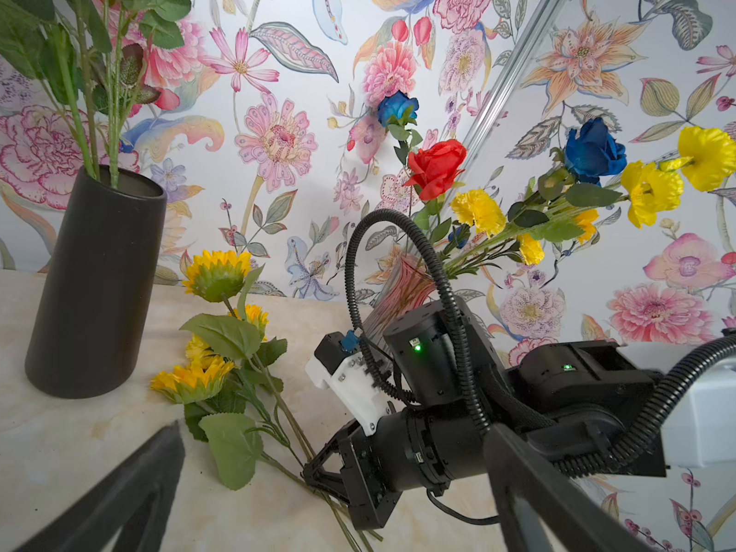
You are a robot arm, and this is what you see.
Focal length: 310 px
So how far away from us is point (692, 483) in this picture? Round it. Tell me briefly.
0.55 m or so.
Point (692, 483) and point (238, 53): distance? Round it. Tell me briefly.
My estimate is 0.92 m.
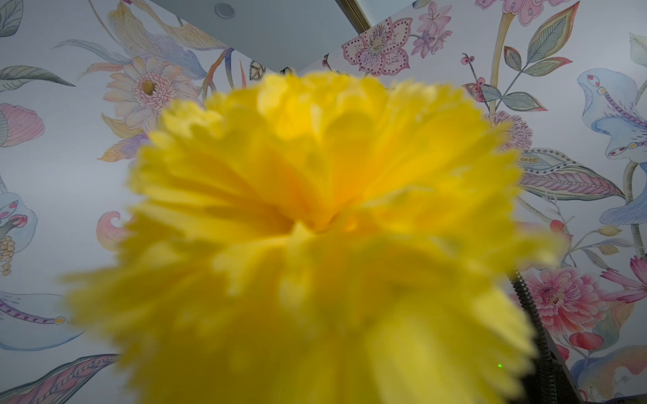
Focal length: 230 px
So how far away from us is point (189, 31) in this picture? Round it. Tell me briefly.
0.45 m or so.
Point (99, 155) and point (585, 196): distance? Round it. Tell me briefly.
My estimate is 0.75 m.
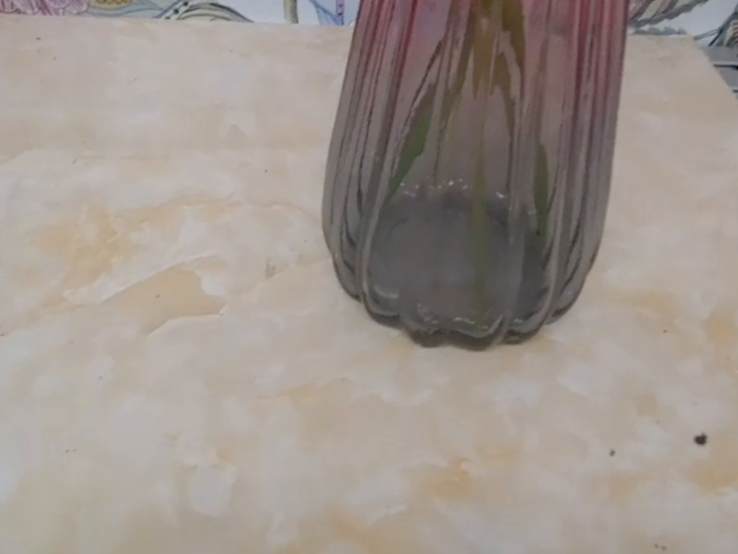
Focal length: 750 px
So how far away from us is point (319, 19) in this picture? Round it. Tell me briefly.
0.47 m or so.
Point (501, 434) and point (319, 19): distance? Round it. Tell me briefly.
My estimate is 0.31 m.
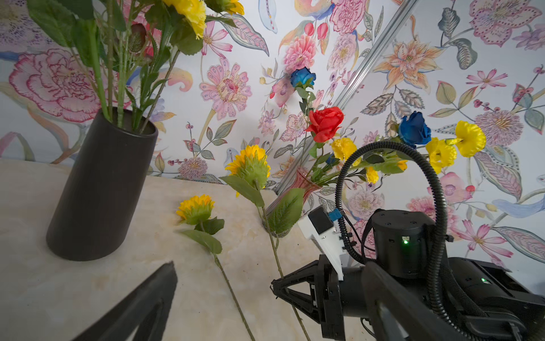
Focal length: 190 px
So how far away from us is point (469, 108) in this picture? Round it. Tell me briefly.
0.58 m or so.
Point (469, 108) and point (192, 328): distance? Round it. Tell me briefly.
My estimate is 0.88 m.
